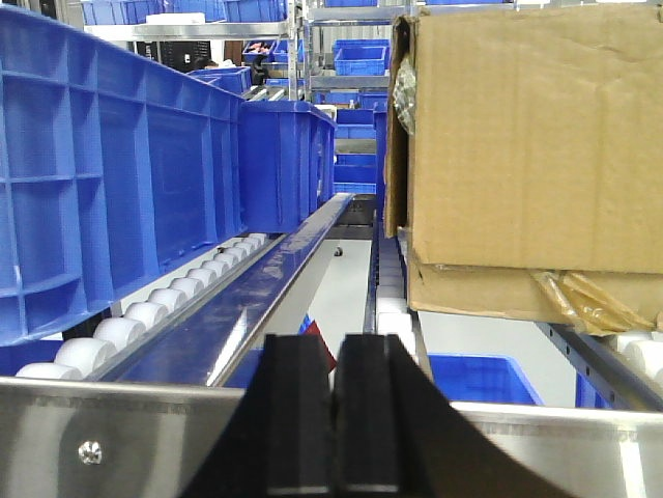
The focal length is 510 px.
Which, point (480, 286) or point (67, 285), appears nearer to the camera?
point (67, 285)

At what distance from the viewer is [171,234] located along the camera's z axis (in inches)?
17.20

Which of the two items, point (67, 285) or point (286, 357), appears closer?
point (286, 357)

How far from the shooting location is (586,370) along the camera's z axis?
0.320m

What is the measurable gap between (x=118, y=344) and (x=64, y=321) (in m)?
0.034

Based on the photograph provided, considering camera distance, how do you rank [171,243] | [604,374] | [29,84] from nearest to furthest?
[29,84], [604,374], [171,243]

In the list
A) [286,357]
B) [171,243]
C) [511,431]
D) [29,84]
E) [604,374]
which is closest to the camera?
[286,357]

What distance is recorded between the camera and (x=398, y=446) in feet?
0.262

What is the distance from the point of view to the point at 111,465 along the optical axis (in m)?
0.186

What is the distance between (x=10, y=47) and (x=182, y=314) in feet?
0.628

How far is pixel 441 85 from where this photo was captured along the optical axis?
1.031 ft

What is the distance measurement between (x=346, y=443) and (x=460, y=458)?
1.7cm

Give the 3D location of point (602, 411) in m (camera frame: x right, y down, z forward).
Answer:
(0.092, 0.060, 0.172)

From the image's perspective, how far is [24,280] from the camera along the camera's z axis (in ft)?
0.839

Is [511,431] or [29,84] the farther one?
[29,84]

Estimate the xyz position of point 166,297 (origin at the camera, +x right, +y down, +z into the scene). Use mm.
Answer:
(-123, 48, 386)

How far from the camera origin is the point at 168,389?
0.187 meters

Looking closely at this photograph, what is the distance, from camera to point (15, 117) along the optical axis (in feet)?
0.812

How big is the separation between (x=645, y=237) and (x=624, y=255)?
1.6 cm

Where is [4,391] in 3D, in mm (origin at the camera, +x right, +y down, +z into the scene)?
(-111, 54, 175)

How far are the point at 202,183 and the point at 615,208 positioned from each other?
0.362 m

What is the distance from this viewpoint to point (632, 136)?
297 millimetres

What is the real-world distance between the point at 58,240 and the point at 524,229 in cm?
26.9
